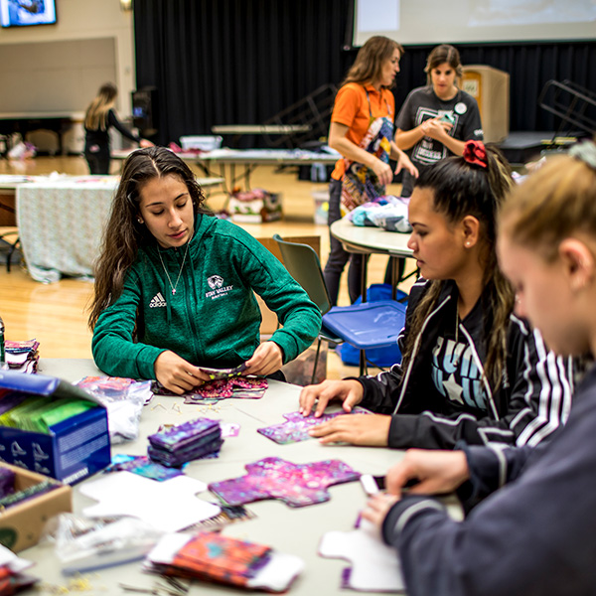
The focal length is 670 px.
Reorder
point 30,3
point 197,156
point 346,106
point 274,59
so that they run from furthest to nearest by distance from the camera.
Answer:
1. point 30,3
2. point 274,59
3. point 197,156
4. point 346,106

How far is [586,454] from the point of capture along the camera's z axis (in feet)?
2.00

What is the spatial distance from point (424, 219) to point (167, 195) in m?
0.71

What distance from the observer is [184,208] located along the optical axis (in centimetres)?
178

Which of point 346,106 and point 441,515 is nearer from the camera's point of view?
point 441,515

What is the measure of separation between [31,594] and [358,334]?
1.91 metres

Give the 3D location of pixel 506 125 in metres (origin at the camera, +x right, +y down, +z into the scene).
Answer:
(2.99, -2.47, 9.60)

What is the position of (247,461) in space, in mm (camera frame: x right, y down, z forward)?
(-87, 284, 1162)

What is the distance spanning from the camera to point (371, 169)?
12.0 feet

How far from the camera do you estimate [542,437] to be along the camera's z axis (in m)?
1.06

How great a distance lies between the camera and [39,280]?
17.1 ft

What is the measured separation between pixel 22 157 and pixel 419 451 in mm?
11220

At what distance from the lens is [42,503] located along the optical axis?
918 mm

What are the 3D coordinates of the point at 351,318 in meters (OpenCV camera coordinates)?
(0.23, 0.09, 2.86)

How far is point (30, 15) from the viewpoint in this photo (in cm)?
1364

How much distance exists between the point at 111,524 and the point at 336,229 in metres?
2.37

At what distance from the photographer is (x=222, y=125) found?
479 inches

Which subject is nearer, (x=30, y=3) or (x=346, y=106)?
(x=346, y=106)

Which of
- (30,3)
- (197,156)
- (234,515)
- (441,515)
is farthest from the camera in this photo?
(30,3)

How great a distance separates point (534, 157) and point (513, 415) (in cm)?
854

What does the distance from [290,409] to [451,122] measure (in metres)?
2.85

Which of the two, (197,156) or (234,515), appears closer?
(234,515)

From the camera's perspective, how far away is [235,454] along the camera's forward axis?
1.19 meters
